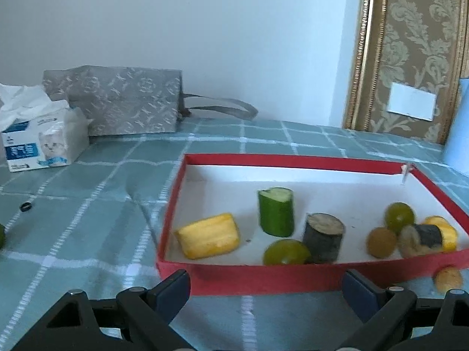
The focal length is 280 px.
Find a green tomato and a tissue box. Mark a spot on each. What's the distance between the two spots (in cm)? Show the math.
Green tomato: at (283, 251), depth ≈ 19.5 cm
Tissue box: at (52, 140), depth ≈ 31.1 cm
Difference in the image plane ≈ 34.9 cm
Depth difference = 31.1 − 19.5 = 11.6 cm
Straight-line distance = √(difference in the image plane² + depth difference²) = √(34.9² + 11.6²) = 36.8 cm
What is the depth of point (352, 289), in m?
0.121
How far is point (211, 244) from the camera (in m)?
0.216
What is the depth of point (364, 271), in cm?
19.4
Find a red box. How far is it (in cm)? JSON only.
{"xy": [208, 278], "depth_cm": 17.7}
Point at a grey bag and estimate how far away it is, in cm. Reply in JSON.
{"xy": [121, 100], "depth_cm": 42.8}
